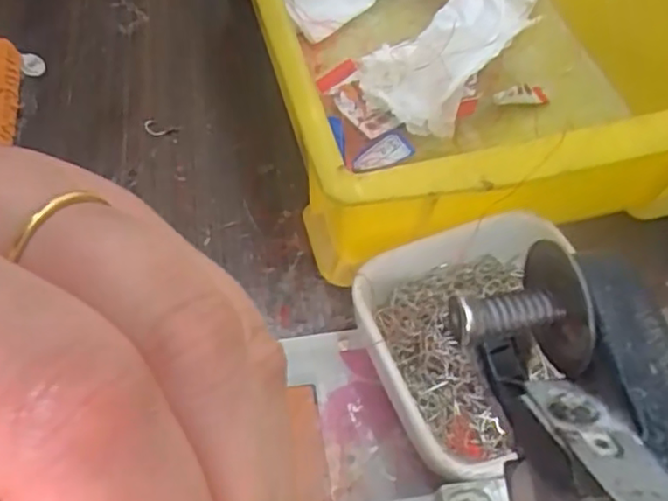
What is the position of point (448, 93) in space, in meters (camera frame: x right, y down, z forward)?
(0.050, -0.070, 0.292)

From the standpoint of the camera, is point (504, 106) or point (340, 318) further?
point (504, 106)

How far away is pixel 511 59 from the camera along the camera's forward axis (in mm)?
309

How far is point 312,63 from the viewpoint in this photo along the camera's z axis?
12.91 inches

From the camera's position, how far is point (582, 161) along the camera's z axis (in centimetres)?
21.6

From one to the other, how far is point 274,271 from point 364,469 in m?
0.085

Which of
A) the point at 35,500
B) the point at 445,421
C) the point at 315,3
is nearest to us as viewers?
the point at 35,500

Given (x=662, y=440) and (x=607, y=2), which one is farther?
(x=607, y=2)

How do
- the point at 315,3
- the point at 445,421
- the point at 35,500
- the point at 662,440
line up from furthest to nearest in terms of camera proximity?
the point at 315,3 > the point at 445,421 > the point at 662,440 > the point at 35,500

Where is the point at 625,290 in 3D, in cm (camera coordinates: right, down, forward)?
(4.9, 0.6, 11.9)

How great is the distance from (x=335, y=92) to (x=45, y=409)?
0.869 feet

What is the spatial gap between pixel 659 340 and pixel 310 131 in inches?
4.96

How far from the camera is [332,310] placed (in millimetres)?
266

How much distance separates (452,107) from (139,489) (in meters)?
0.255

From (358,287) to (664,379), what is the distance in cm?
13.4

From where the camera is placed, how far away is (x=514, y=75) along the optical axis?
31.6 cm

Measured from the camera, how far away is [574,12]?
342 millimetres

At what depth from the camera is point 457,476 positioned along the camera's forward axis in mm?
207

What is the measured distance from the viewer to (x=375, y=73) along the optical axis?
11.88 inches

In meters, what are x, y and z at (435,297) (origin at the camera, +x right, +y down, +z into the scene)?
(0.037, 0.017, 0.253)

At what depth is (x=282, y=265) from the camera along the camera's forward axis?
27.5cm

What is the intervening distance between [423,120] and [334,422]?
0.445 feet

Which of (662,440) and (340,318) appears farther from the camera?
(340,318)
